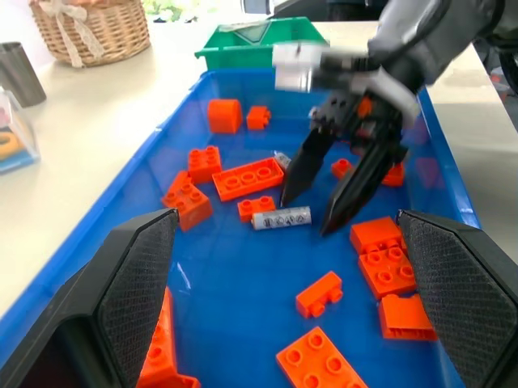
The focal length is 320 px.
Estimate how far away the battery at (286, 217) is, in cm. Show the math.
True span ≈ 4.5 cm
Edge pixels: (251, 222), (310, 214)
Span in pixels = √((310 − 251)² + (222 − 214)²) = 60 px
Distance from the camera = focal length × true span / span in pixels = 320 × 4.5 / 60 = 24.0 cm
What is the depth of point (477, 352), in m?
0.065
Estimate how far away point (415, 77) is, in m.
0.218
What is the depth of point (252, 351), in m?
0.185
